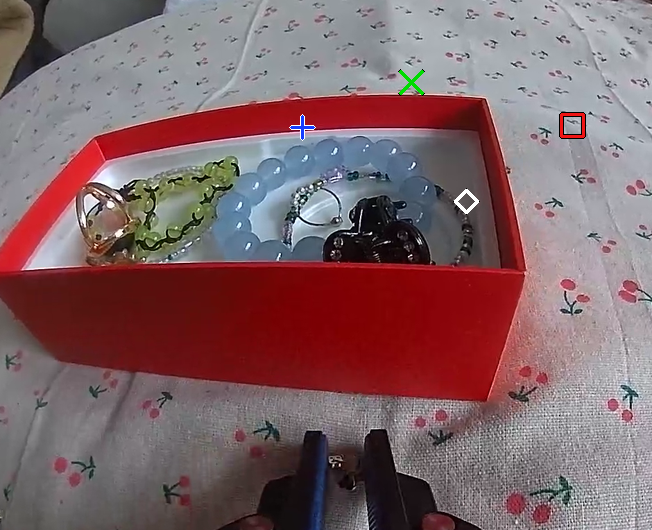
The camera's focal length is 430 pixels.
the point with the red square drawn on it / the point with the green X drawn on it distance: 0.107 m.
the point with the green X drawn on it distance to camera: 0.261 m.
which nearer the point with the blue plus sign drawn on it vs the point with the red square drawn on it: The point with the blue plus sign drawn on it.
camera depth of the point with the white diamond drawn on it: 0.129 m.
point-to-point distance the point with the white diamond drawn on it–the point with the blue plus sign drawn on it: 0.073 m.
